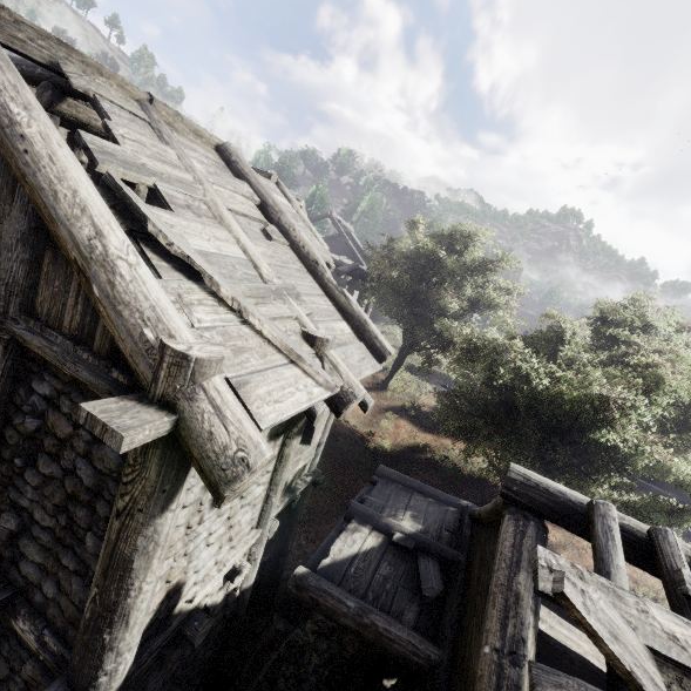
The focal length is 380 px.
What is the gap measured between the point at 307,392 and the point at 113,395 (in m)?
2.03

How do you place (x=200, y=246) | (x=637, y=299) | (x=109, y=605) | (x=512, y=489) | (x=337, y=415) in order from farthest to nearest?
(x=637, y=299)
(x=337, y=415)
(x=200, y=246)
(x=512, y=489)
(x=109, y=605)

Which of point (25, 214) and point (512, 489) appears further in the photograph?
point (512, 489)

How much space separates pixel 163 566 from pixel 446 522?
6469 mm

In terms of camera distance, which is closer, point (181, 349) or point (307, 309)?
point (181, 349)

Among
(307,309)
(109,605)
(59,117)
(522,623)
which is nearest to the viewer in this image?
(109,605)

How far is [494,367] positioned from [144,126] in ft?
30.5

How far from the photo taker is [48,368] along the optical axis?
3819 millimetres

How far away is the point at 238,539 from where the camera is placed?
5460mm

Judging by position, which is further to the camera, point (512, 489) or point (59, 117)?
point (59, 117)

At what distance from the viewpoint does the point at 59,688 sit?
3479 millimetres

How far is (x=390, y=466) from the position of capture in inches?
603

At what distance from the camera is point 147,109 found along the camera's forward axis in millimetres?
6241

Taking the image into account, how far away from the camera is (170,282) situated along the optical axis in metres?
3.86

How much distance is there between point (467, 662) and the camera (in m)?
4.34

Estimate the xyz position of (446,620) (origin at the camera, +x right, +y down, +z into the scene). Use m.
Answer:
(1.50, 4.11, 5.79)

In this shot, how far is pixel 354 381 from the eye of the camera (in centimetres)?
541

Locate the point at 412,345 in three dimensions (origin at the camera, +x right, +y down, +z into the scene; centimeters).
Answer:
(340, -3, 1939)

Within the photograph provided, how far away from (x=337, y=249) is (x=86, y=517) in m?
32.8

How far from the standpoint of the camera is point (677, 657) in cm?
295

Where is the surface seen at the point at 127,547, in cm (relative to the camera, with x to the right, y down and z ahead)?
(-191, 175, 327)

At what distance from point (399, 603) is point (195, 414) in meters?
5.09

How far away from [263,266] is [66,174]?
106 inches
